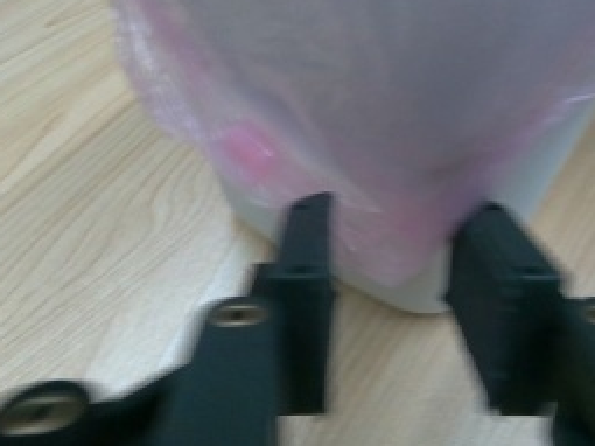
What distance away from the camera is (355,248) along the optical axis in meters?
0.124

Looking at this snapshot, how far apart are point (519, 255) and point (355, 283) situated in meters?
0.090

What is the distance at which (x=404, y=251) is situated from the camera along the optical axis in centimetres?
11.0

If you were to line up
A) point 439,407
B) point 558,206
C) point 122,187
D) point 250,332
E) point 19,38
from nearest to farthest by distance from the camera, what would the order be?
point 250,332
point 439,407
point 558,206
point 122,187
point 19,38

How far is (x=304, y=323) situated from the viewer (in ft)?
0.266

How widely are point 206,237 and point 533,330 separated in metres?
0.132

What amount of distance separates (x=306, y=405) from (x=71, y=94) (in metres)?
0.209

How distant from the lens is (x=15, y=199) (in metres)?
0.208

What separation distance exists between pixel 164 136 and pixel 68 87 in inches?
2.43

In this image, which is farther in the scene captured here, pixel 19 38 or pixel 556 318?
pixel 19 38

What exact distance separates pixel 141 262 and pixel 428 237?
0.116m

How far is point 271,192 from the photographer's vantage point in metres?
0.142

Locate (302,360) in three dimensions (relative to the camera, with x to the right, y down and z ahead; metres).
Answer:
(0.001, 0.023, 0.084)

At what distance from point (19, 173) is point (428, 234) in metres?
0.180

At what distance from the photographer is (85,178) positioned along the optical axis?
0.692ft

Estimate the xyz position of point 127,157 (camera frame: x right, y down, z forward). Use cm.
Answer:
(-6.9, -2.7, 21.6)

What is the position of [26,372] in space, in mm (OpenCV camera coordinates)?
(-83, 46, 164)

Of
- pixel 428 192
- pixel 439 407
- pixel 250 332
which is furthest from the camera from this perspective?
pixel 439 407

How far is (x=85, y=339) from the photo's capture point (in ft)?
0.553

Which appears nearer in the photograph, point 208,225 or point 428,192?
point 428,192

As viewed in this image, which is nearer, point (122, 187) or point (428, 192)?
point (428, 192)

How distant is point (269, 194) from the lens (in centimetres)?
14.4

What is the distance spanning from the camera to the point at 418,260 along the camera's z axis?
0.369 ft
